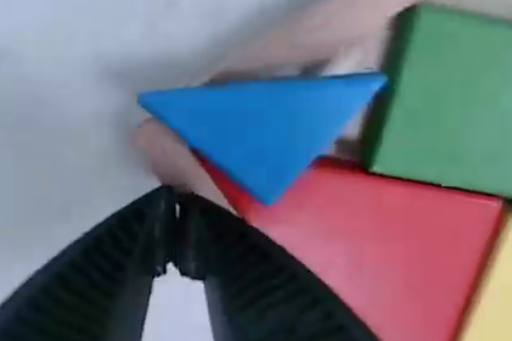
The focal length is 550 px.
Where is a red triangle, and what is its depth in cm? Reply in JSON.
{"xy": [400, 247], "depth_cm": 11.9}
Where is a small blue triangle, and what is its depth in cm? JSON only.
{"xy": [263, 129], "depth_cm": 10.6}
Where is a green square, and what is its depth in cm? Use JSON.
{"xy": [466, 117], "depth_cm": 10.9}
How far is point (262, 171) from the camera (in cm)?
10.8
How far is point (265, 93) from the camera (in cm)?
10.3
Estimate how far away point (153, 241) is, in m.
0.114
